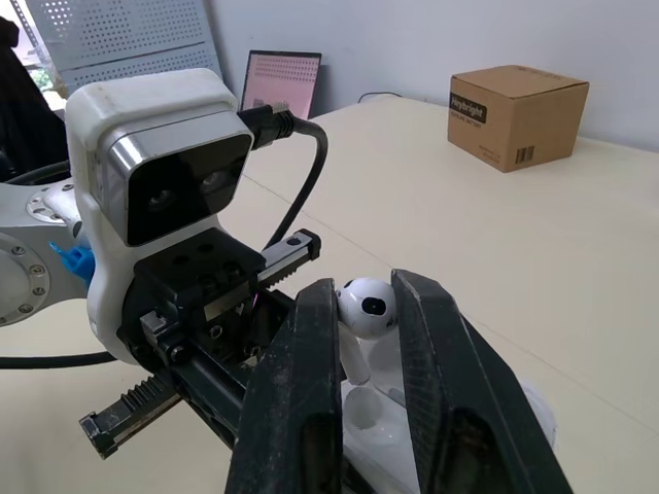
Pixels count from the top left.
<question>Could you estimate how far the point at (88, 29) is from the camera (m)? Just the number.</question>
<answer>1.117</answer>
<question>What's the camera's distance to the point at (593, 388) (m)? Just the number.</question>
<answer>0.285</answer>
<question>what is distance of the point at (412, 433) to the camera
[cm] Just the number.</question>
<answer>7.4</answer>
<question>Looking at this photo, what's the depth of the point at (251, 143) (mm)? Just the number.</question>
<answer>128</answer>
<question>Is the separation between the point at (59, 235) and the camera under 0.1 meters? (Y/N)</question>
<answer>N</answer>
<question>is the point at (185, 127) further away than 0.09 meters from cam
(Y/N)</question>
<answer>Y</answer>
